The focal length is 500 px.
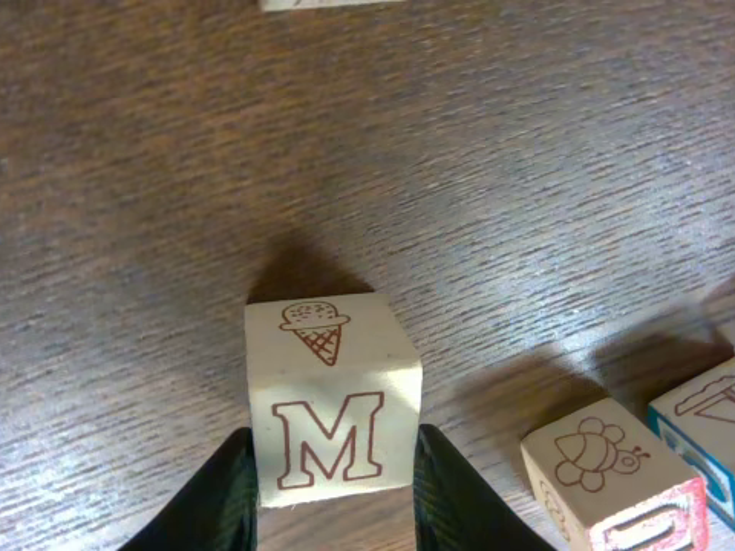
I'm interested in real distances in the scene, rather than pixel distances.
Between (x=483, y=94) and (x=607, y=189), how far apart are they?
39mm

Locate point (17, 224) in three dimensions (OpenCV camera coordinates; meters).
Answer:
(-0.066, -0.010, 0.090)

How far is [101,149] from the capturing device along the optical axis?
8.9cm

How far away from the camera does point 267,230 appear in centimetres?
10.2

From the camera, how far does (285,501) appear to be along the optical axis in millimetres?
89

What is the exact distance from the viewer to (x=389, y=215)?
107mm

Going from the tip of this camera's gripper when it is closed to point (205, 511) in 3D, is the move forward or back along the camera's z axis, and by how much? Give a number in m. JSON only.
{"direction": "back", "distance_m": 0.033}

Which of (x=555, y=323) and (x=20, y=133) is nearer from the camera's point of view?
(x=20, y=133)

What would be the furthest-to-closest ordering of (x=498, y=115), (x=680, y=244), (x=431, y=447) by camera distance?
(x=680, y=244) → (x=498, y=115) → (x=431, y=447)

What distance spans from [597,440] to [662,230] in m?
0.056

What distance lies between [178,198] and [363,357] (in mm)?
47

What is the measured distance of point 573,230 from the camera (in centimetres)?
12.0

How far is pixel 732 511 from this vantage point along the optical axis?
0.130 meters

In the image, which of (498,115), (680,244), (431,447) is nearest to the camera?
(431,447)

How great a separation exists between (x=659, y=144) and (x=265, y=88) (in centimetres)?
8.9

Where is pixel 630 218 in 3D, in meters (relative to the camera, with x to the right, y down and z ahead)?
(0.063, -0.014, 0.123)

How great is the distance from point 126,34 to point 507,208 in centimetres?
8.3

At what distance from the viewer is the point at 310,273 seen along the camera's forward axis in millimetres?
108

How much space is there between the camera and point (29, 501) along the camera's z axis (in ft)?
0.371

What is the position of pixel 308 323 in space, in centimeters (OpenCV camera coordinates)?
(-1.2, 1.0, 9.9)

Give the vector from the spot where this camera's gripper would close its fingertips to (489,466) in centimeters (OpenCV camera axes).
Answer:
(4.1, 2.1, 4.9)

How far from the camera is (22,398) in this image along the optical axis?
0.338 ft

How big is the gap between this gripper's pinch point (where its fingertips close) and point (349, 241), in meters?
0.043

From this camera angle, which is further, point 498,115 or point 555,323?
point 555,323

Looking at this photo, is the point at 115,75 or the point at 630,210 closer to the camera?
the point at 115,75

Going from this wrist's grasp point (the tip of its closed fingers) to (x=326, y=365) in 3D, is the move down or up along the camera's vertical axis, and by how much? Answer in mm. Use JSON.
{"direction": "up", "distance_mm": 19}

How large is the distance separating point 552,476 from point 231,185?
4.17 inches
